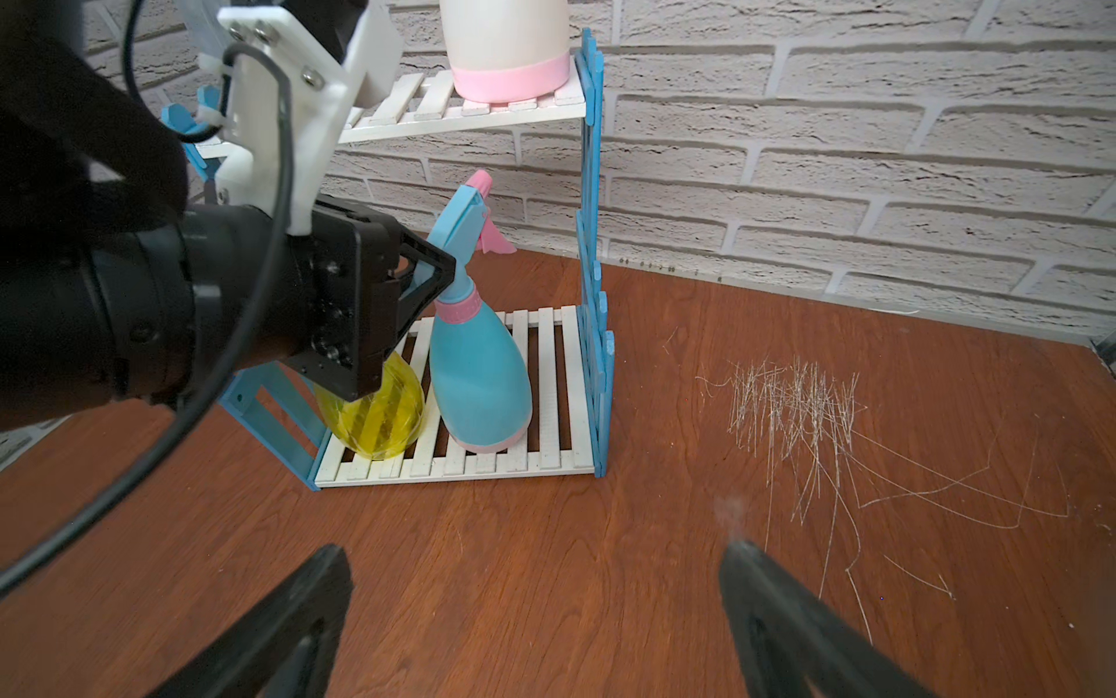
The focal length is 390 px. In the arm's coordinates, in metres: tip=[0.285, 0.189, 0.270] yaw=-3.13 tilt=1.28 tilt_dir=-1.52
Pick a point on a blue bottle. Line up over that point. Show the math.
Blue bottle: pixel (480, 368)
Where the gripper would land: below the picture
Error right in the picture ≈ -0.060 m
Error up in the picture ≈ 0.172 m
Picture right, in the arm's axes = (cos(yaw), sin(yaw)) = (cos(-3.13), sin(-3.13)) = (-1.000, -0.012)
Picture up, in the arm's axes = (-sin(yaw), cos(yaw)) = (0.012, -1.000)
Move = error right × picture right + error up × picture up = -0.060 × (-1.000, -0.012) + 0.172 × (0.012, -1.000) = (0.062, -0.171) m
Goal = tip + move = (0.285, 0.189) + (0.062, -0.171) = (0.347, 0.018) m
Distance to move = √(0.062² + (-0.171)²) = 0.182 m
Lined up to begin with (within 0.02 m)? 0.182 ≥ 0.02, so no
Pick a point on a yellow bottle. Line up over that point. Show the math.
Yellow bottle: pixel (381, 422)
Where the gripper would land: below the picture
Error right in the picture ≈ -0.173 m
Error up in the picture ≈ 0.187 m
Picture right, in the arm's axes = (cos(yaw), sin(yaw)) = (cos(-3.13), sin(-3.13)) = (-1.000, -0.012)
Picture up, in the arm's axes = (-sin(yaw), cos(yaw)) = (0.012, -1.000)
Move = error right × picture right + error up × picture up = -0.173 × (-1.000, -0.012) + 0.187 × (0.012, -1.000) = (0.175, -0.185) m
Goal = tip + move = (0.285, 0.189) + (0.175, -0.185) = (0.460, 0.004) m
Distance to move = √(0.175² + (-0.185)²) = 0.255 m
Lined up to begin with (within 0.02 m)? 0.255 ≥ 0.02, so no
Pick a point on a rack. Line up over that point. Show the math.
Rack: pixel (484, 118)
Where the gripper would land: below the picture
Error right in the picture ≈ -0.039 m
Error up in the picture ≈ 0.262 m
Picture right, in the arm's axes = (cos(yaw), sin(yaw)) = (cos(-3.13), sin(-3.13)) = (-1.000, -0.012)
Picture up, in the arm's axes = (-sin(yaw), cos(yaw)) = (0.012, -1.000)
Move = error right × picture right + error up × picture up = -0.039 × (-1.000, -0.012) + 0.262 × (0.012, -1.000) = (0.042, -0.262) m
Goal = tip + move = (0.285, 0.189) + (0.042, -0.262) = (0.327, -0.073) m
Distance to move = √(0.042² + (-0.262)²) = 0.265 m
Lined up to begin with (within 0.02 m)? 0.265 ≥ 0.02, so no
